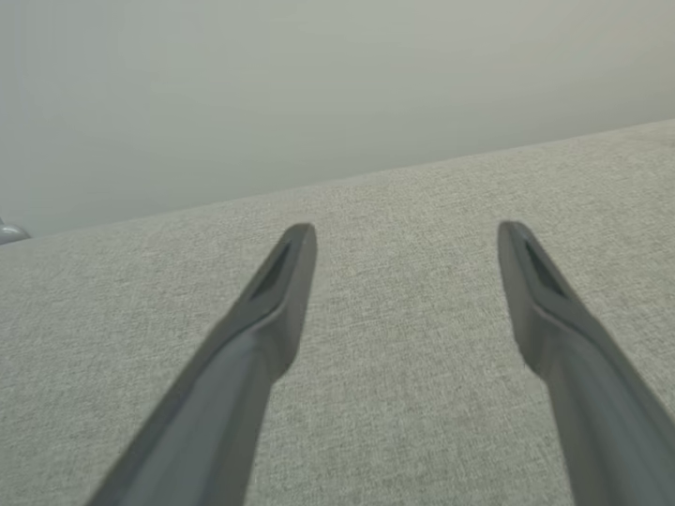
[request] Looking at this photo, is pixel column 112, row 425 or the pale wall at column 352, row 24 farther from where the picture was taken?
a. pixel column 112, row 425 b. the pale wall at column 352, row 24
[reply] b.
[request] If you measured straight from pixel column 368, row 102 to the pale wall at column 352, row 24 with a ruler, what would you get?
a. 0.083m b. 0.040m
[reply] a.
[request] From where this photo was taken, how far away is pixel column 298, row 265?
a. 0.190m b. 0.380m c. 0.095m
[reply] c.
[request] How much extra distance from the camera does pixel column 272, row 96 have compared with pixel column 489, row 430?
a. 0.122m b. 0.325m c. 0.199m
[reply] b.
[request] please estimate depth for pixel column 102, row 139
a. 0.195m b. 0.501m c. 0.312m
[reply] b.
